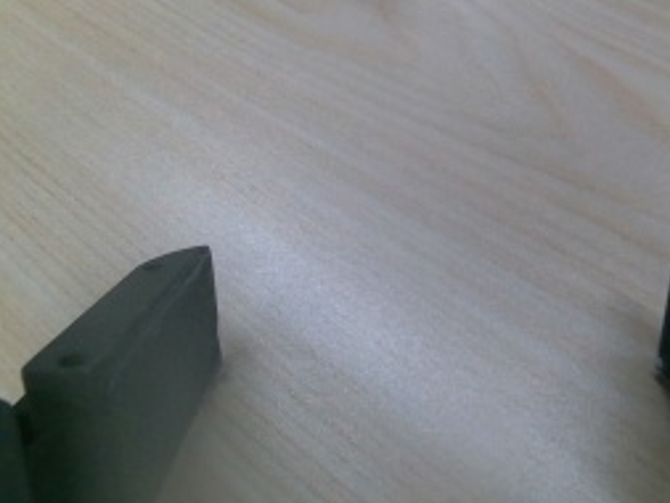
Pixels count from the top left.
camera proximity point (268, 390) vs point (75, 86): point (268, 390)
nearest pick (point (237, 403), point (160, 11)): point (237, 403)
distance camera to point (578, 430): 9.4 cm
nearer to lens (point (443, 443) / point (311, 191)): point (443, 443)
